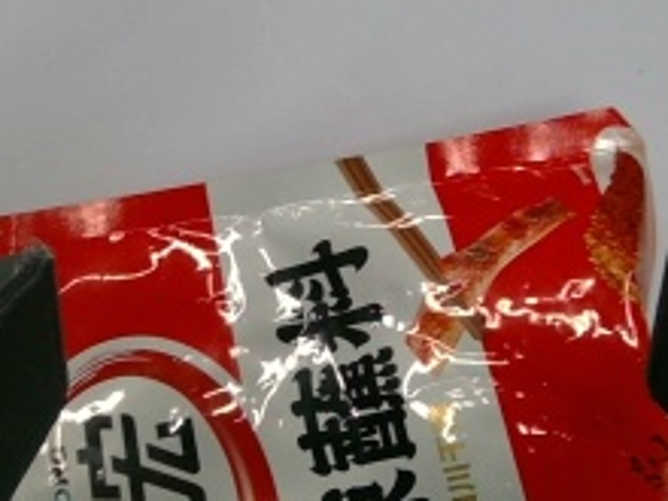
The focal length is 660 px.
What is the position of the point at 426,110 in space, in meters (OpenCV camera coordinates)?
(0.027, -0.041, 0.194)

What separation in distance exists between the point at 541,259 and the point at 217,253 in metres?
0.079

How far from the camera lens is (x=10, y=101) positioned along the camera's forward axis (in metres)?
0.188

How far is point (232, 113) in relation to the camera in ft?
0.626

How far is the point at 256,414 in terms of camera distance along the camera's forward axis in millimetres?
158

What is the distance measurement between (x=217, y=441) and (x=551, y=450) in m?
0.075

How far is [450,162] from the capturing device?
17.2 cm

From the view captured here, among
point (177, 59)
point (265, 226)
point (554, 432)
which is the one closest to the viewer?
point (554, 432)

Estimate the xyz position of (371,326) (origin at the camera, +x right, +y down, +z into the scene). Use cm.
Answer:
(0.9, 1.8, 16.1)

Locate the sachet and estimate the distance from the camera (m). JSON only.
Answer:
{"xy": [371, 432], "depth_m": 0.156}

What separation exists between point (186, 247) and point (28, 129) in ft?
0.214

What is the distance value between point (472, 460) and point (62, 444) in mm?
94

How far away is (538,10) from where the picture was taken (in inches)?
8.14

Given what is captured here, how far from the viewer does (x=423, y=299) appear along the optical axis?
15.9cm

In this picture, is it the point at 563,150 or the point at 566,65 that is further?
the point at 566,65

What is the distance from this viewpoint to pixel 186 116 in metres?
0.190

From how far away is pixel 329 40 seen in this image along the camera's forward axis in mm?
200
